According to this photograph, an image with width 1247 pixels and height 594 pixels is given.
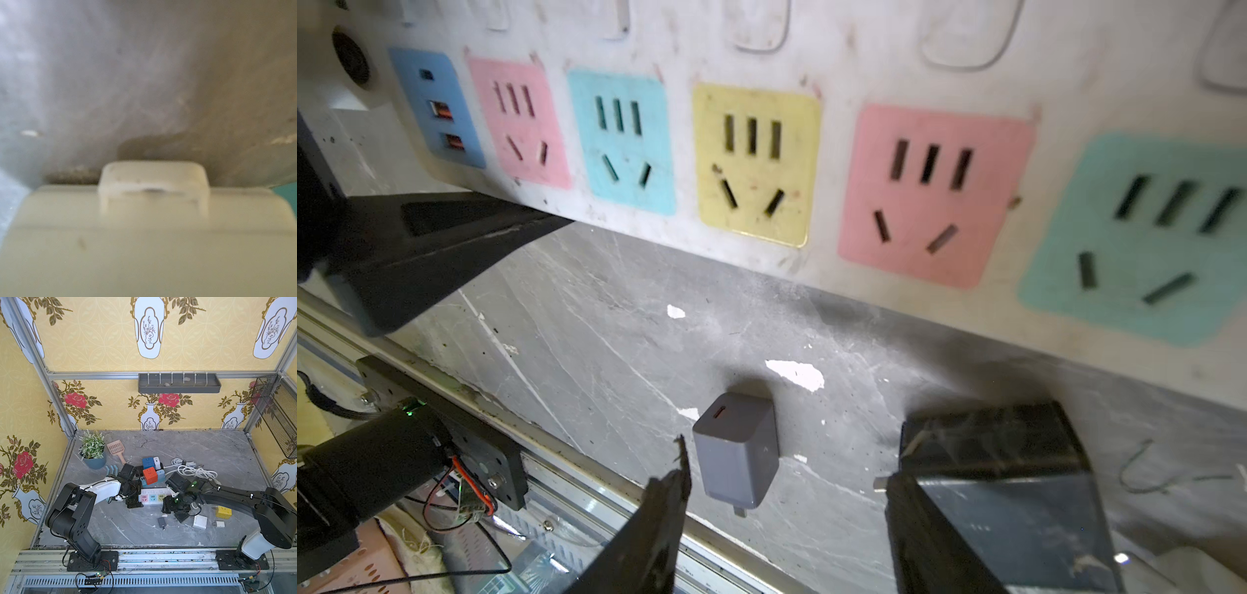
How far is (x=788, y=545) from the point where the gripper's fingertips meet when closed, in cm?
11.6

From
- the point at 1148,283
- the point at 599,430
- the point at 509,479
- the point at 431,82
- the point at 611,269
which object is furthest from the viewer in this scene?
the point at 509,479

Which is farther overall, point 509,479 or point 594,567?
point 509,479

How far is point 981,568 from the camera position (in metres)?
0.064

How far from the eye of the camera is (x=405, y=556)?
0.509 metres

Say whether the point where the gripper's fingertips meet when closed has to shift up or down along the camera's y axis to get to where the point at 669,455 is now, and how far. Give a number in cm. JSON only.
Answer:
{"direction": "down", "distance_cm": 3.5}

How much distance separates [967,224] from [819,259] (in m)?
0.033

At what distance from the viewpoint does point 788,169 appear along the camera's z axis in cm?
7.7

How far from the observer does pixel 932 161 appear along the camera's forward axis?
65mm

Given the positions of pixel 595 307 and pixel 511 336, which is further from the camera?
pixel 511 336

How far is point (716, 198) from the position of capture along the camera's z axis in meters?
0.087

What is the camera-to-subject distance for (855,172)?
0.238 feet

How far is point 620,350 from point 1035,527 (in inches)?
7.27

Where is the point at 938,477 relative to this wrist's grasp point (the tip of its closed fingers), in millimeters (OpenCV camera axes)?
(49, 1, 9)

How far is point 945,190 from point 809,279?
0.119 ft

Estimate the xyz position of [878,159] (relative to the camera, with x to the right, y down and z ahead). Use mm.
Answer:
(21, -27, 70)

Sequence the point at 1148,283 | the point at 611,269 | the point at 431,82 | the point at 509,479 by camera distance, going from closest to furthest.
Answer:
the point at 1148,283, the point at 431,82, the point at 611,269, the point at 509,479

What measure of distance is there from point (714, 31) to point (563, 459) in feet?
0.910

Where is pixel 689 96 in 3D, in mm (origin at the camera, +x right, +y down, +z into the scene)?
(-21, -44, 79)

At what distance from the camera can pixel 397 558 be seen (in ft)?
1.700

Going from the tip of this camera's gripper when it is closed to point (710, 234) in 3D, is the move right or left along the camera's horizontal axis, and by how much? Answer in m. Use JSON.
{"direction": "left", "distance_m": 0.020}

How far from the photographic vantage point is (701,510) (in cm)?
20.3

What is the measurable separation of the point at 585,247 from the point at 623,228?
7.8 cm

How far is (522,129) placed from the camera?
102mm

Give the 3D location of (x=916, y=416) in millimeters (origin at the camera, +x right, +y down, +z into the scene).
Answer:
(53, 42, 129)

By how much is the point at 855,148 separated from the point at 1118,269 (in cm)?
5.4

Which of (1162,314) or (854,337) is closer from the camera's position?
(1162,314)
